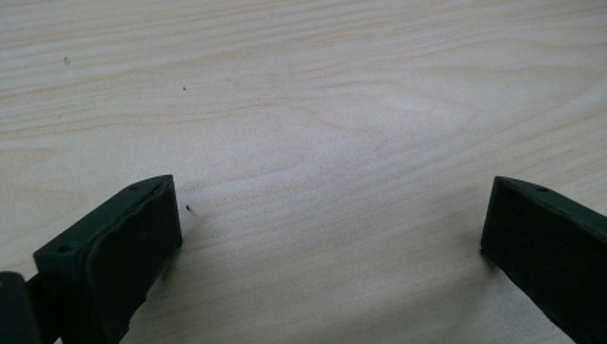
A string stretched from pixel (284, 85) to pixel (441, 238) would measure 8.0 centimeters.
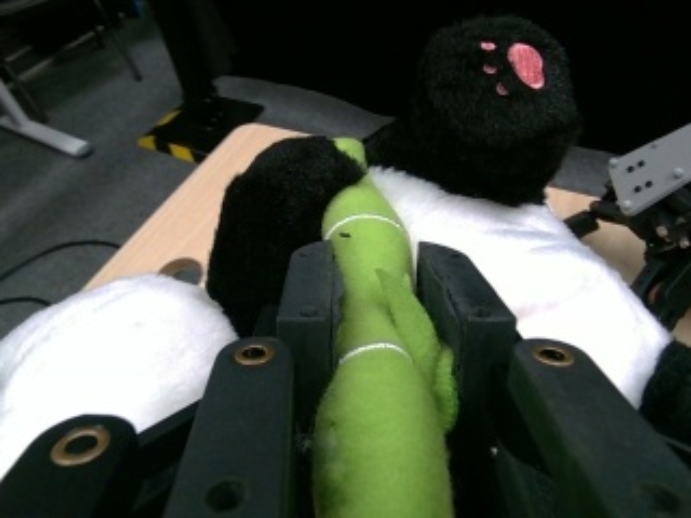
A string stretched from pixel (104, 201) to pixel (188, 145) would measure 34.7 centimeters.
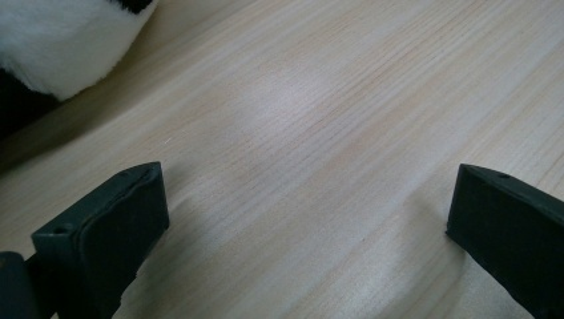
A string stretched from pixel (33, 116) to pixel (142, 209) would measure 8.6 centimeters.
